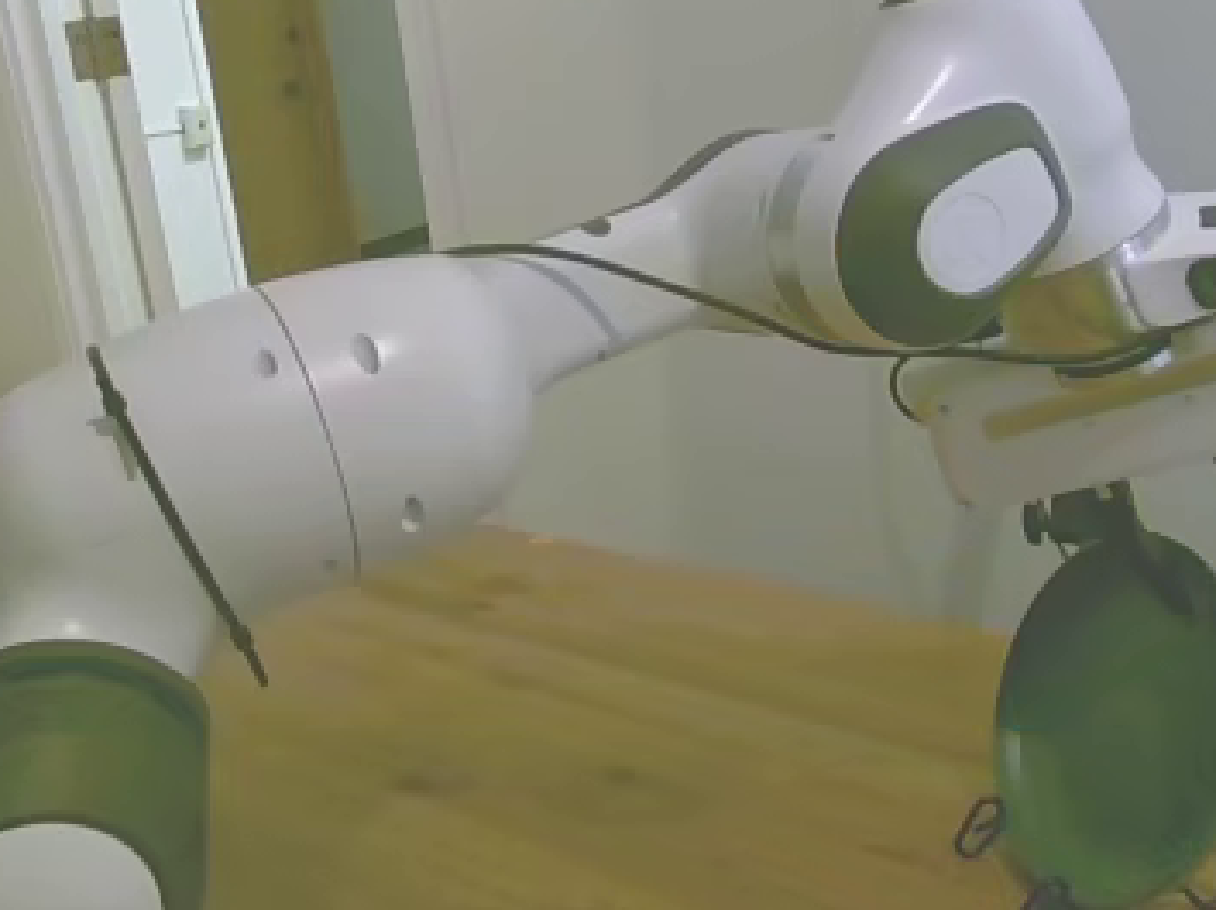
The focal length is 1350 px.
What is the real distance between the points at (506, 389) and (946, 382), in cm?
27.4
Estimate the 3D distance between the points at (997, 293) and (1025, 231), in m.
0.027
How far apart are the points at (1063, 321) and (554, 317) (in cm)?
21.9
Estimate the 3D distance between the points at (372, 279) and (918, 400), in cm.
32.8
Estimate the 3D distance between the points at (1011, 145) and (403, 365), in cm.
25.6
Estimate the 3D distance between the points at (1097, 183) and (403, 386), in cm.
31.3
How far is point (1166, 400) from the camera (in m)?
0.610
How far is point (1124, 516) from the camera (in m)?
0.653
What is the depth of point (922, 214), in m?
0.512
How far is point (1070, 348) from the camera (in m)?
0.589
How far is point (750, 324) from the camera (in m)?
0.612
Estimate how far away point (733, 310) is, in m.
0.612
